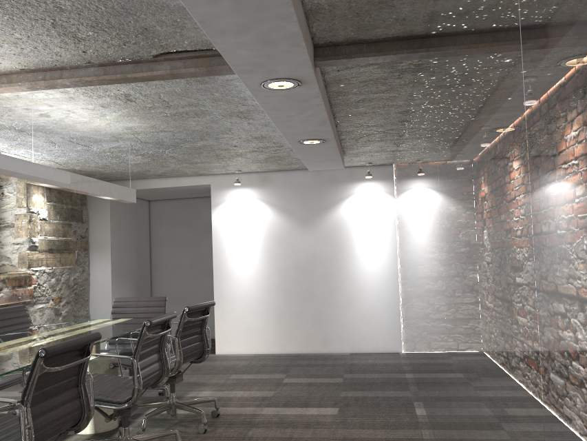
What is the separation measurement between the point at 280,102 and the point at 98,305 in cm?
492

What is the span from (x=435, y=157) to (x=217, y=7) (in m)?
1.17

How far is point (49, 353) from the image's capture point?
7.41ft

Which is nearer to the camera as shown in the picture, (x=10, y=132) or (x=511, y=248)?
(x=511, y=248)

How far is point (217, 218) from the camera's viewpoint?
7.31 meters

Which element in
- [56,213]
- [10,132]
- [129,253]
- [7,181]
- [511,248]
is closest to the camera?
[511,248]

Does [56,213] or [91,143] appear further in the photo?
[56,213]

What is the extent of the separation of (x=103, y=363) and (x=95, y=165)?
281 cm

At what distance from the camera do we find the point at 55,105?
152 inches

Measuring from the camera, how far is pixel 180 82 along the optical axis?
3.46 metres

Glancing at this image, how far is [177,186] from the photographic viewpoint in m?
7.40

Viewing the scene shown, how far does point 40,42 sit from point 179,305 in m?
6.33

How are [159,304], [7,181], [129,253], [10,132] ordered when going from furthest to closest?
[129,253]
[7,181]
[159,304]
[10,132]

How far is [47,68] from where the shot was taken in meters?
3.10

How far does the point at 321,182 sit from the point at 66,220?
2.98 m

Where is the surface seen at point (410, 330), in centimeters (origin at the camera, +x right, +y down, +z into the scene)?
(99, 93, 520)

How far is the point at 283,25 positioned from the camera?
231 cm

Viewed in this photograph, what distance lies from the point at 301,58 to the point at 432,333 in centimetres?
158

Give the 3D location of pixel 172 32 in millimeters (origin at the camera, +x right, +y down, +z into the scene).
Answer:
(-536, -833, 2686)

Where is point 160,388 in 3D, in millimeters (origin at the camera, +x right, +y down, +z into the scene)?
(-1053, 1328, 4808)

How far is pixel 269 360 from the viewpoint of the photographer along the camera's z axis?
669 centimetres

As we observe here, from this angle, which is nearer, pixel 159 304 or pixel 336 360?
pixel 159 304

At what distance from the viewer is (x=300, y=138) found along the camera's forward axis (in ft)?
14.9
